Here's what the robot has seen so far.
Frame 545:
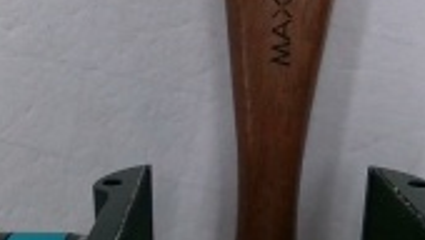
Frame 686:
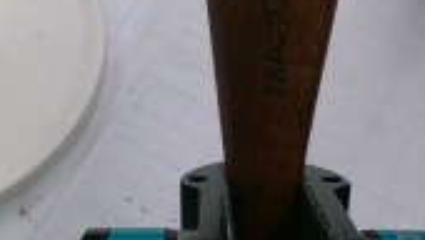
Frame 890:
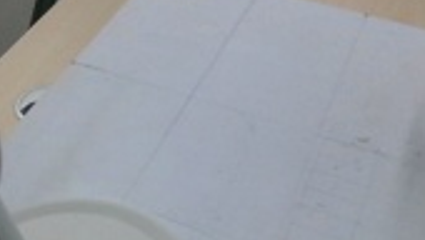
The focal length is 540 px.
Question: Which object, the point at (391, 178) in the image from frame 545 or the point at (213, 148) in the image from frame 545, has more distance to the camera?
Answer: The point at (213, 148) in the image from frame 545.

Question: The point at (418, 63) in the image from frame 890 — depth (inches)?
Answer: 22.1in.

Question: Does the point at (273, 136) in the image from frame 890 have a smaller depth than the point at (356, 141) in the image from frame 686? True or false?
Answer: False.

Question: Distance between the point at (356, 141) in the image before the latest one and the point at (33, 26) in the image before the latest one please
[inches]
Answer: 7.3in.

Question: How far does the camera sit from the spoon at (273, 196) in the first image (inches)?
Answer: 3.8in.

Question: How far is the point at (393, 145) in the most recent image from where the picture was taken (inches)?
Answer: 19.0in.

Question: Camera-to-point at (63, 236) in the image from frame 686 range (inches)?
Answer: 10.2in.

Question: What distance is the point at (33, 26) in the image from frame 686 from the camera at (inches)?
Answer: 11.7in.

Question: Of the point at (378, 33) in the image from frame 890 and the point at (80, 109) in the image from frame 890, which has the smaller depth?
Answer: The point at (80, 109) in the image from frame 890.

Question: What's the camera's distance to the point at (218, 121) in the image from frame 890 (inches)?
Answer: 19.7in.

